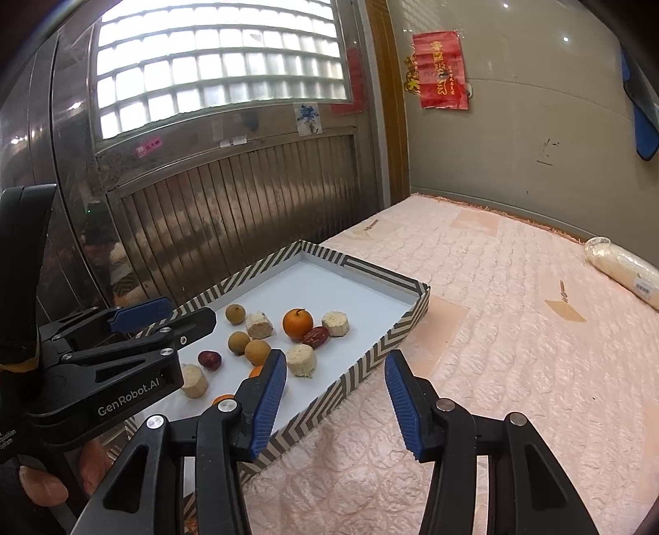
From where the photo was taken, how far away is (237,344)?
0.25m

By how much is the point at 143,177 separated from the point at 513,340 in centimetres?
56.3

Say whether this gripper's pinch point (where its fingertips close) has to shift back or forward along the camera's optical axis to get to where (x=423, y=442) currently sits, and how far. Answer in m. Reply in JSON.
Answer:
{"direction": "back", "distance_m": 0.067}

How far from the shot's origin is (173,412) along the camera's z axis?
0.20 m

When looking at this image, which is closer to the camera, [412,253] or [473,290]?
[473,290]

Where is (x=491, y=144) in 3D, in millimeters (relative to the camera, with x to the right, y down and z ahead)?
(476, -439, 542)

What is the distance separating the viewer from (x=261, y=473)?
15.6cm

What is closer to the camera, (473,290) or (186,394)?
(186,394)

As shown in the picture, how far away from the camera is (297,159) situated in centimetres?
52.3

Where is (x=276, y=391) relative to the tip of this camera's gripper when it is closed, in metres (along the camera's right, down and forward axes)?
(-0.023, 0.005, -0.031)

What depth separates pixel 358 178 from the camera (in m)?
0.69

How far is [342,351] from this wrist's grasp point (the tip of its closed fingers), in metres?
0.12

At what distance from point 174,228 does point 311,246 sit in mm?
252

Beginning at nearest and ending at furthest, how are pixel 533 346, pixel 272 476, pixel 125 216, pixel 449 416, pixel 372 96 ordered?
pixel 449 416
pixel 272 476
pixel 533 346
pixel 125 216
pixel 372 96

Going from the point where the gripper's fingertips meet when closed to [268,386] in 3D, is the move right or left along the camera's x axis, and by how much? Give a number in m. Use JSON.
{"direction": "left", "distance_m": 0.025}

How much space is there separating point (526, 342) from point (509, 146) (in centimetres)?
63.5

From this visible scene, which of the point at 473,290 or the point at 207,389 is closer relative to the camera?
the point at 207,389

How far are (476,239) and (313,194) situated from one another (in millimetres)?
393

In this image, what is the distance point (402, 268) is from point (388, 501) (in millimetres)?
301

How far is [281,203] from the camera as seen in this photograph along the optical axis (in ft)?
1.77

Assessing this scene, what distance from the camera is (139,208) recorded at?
1.036 feet

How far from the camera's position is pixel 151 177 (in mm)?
307

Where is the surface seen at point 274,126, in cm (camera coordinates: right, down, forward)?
(-11.8, -34.7, 44.0)

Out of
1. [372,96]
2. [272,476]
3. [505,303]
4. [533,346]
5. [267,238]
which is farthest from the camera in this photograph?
[372,96]

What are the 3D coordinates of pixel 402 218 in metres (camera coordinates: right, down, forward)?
(0.157, -0.162, 0.528)

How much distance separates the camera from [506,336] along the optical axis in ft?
0.75

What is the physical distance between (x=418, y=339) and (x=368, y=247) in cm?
22.2
